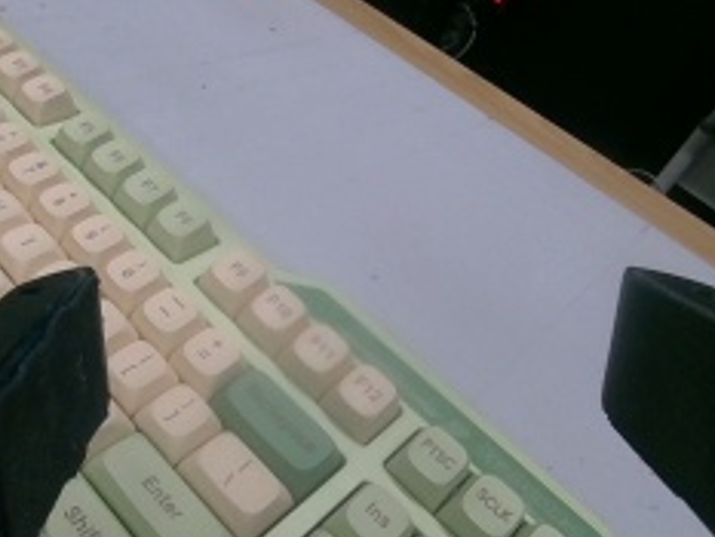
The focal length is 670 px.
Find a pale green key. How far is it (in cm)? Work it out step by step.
Pixel: (151, 498)
Edge pixels: (135, 533), (188, 491)
Span in the image = √((188 - 135)² + (533 - 491)²) = 68 px
Physical span ≈ 1.5 cm
Depth = focal length · physical span / span in the image = 670 · 1.5 / 68 = 14.8 cm
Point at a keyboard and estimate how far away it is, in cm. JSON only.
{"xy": [302, 510], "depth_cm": 17.4}
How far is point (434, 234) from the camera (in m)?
0.329
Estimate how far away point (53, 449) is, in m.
0.080
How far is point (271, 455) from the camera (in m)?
0.177
